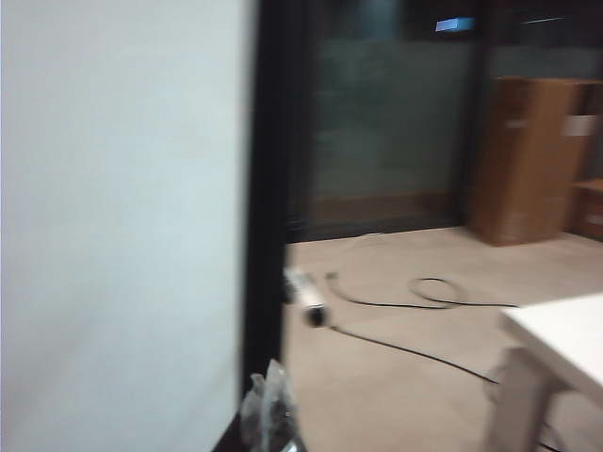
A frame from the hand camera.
How far is the surface at [246, 369] from the surface at [472, 99]? Measure in meters.
=> About 2.594 m.
If you measured from the camera, would the surface at [246, 369] or the surface at [463, 419] be closer?
=> The surface at [246, 369].
Which is nearer to us in this shot, the surface at [275, 81] or the surface at [300, 384]?
=> The surface at [275, 81].
How far back from the lens is the surface at [227, 334]? Measure in meters.
=> About 0.346 m.
distance the surface at [300, 384] and the surface at [227, 334]
Measure in meters.
=> About 1.173 m.
Of the two, the surface at [472, 99] and the surface at [92, 270], which one is farther back?
=> The surface at [472, 99].
